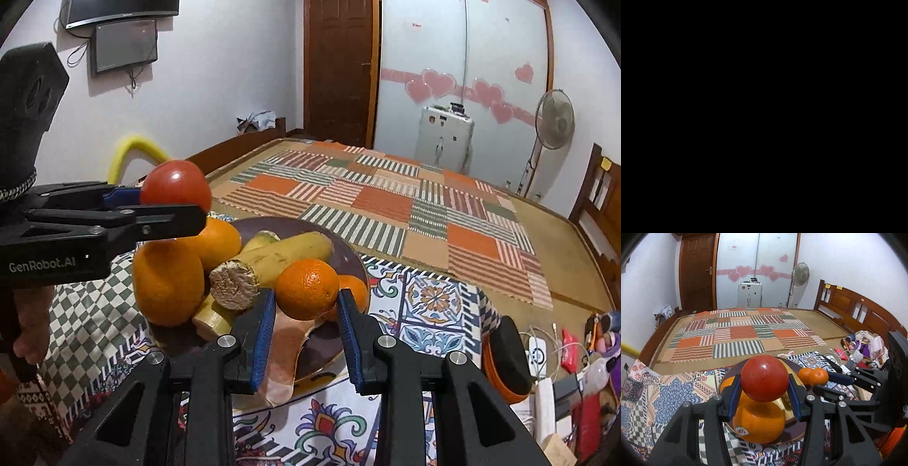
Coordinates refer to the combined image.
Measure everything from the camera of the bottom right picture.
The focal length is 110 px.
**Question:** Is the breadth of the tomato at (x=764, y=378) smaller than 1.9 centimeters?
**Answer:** Nope

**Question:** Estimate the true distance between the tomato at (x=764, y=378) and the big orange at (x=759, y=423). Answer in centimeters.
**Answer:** The direct distance between the tomato at (x=764, y=378) and the big orange at (x=759, y=423) works out to 5.5 centimeters.

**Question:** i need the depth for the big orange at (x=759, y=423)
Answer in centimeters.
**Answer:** The range from the camera to the big orange at (x=759, y=423) is 9.7 centimeters.

